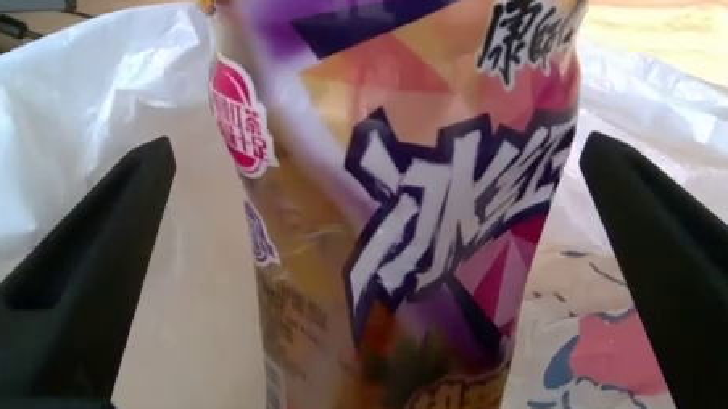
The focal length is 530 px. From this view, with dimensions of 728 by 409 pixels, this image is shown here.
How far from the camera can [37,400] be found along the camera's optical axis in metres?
0.06

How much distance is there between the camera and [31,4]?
355 millimetres

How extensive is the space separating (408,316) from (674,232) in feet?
0.15

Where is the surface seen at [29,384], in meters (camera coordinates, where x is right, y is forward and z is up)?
(-0.041, 0.064, -0.022)

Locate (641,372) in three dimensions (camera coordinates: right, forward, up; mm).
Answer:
(103, 204, -62)

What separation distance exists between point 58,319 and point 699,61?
1.500 feet

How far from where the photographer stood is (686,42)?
1.292 ft

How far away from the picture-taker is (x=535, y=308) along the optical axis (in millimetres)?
229

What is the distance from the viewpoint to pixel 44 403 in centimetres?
6.2

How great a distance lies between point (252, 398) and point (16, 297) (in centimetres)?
14.0

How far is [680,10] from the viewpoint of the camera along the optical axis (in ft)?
1.26

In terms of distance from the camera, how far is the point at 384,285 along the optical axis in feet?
0.26

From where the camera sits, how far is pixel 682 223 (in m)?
0.09

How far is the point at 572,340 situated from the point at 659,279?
0.445 feet

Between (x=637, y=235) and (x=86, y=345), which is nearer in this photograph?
(x=86, y=345)

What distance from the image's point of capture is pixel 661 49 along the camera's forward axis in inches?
15.76

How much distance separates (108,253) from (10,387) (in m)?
0.03

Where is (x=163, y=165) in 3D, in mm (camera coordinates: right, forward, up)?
(-43, 112, 9)

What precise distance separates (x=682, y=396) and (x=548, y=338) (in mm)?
134
